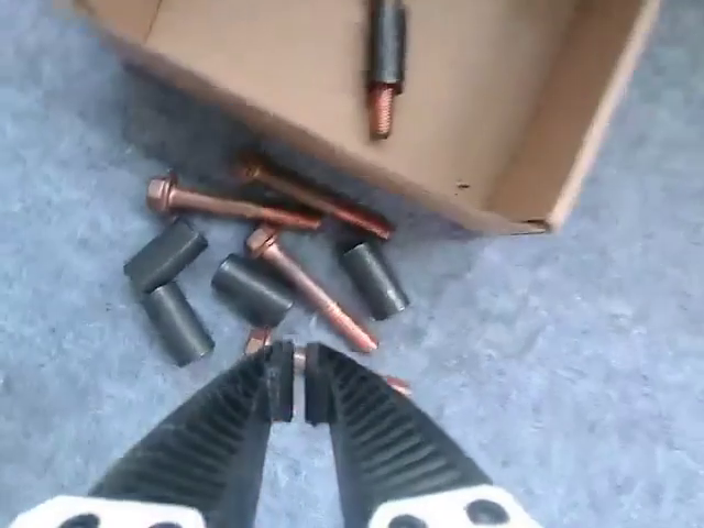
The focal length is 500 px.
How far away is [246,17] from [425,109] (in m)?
0.089

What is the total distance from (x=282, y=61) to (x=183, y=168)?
66 mm

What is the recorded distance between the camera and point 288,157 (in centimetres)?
22.8

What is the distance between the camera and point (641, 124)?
0.770 ft

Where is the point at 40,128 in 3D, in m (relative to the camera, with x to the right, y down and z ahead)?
(-0.139, -0.058, 0.229)

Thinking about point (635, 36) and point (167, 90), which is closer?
point (635, 36)

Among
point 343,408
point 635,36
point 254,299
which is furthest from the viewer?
point 254,299

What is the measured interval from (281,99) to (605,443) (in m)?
0.218

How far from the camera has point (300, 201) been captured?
222 millimetres

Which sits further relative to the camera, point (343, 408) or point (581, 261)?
point (581, 261)

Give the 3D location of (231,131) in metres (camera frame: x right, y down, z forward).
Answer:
(-0.053, -0.058, 0.232)

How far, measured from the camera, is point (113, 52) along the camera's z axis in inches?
8.98

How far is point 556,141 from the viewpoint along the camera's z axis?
7.50 inches

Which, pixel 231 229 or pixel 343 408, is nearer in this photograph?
pixel 343 408

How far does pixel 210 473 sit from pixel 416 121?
0.598ft

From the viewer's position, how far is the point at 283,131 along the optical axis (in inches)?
7.82

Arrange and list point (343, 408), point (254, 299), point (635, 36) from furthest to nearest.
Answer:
point (254, 299), point (635, 36), point (343, 408)

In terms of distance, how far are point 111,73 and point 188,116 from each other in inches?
1.59

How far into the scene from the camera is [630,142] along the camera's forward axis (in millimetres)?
235

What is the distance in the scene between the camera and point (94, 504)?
0.072 metres

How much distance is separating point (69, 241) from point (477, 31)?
8.21 inches

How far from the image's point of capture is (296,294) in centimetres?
22.7

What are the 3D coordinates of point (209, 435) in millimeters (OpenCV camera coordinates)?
(-25, 33, 92)
